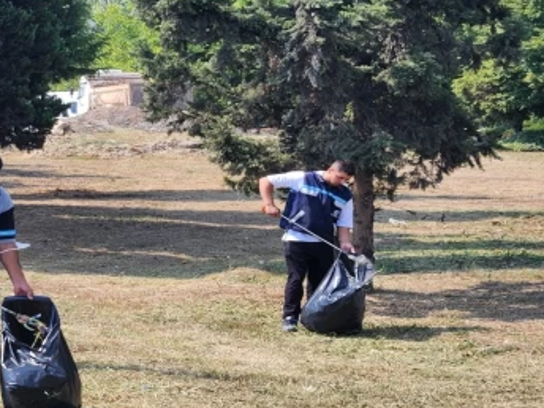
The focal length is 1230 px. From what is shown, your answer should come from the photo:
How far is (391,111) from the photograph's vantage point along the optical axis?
1504 centimetres

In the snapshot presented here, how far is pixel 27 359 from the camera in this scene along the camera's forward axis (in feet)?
23.7

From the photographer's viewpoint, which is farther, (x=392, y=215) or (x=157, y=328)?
(x=392, y=215)

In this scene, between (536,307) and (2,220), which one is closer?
(2,220)

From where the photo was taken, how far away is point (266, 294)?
620 inches

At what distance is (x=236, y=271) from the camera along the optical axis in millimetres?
18070

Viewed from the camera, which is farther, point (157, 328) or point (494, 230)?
point (494, 230)

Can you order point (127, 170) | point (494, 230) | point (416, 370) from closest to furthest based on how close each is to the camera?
1. point (416, 370)
2. point (494, 230)
3. point (127, 170)

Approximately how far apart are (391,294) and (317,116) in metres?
2.66

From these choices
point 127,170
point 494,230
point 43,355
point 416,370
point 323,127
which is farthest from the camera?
point 127,170

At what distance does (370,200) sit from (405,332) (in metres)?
2.82

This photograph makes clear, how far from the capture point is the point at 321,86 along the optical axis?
45.7ft

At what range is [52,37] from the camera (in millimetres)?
26216

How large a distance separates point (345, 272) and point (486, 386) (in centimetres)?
258

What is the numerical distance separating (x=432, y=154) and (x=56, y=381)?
8821 millimetres

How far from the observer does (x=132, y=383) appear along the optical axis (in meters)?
9.11

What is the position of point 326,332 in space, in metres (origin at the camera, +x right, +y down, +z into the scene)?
(0.55, 1.31, 12.57)

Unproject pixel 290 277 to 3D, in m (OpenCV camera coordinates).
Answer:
(0.19, 0.77, 12.81)

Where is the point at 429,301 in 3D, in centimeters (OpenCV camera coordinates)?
(195, 121, 1547)

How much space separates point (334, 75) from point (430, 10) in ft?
5.14

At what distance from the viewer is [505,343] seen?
40.6 ft

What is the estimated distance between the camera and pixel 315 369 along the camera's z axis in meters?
10.8

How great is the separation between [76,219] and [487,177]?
16.8 meters
